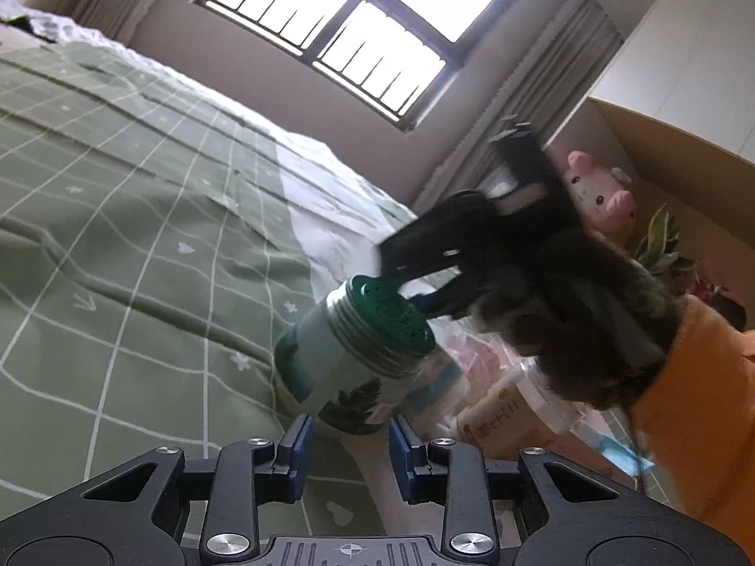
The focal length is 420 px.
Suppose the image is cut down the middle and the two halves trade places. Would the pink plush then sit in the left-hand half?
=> yes
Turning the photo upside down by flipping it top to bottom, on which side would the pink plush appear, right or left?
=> right
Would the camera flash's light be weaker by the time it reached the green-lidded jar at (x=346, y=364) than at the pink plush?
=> no
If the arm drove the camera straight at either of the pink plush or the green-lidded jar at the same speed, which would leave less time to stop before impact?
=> the green-lidded jar
